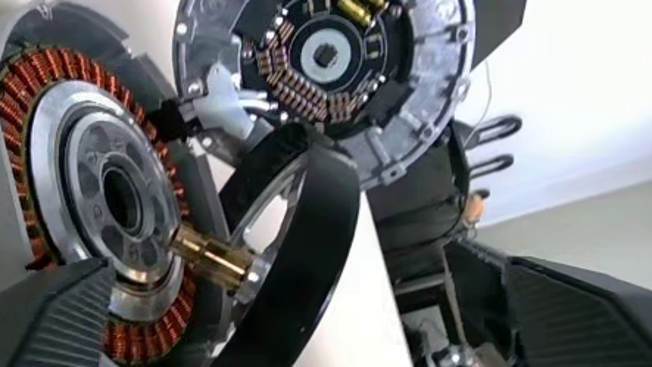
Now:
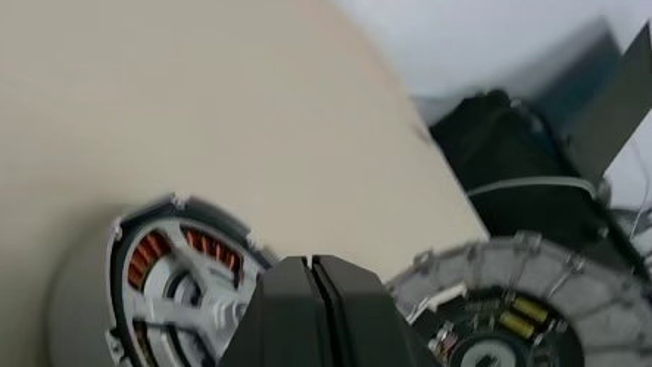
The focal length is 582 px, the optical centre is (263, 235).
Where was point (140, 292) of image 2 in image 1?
moved
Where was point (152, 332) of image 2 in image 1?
moved
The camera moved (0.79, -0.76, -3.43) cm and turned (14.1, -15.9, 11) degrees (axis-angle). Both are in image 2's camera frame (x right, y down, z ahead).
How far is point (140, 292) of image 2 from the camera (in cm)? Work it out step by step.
In image 1: it moved, so can't triangulate
Estimated depth ≈ 15.5 cm
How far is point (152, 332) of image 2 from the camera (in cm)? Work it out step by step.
In image 1: it moved, so can't triangulate
Estimated depth ≈ 14.9 cm
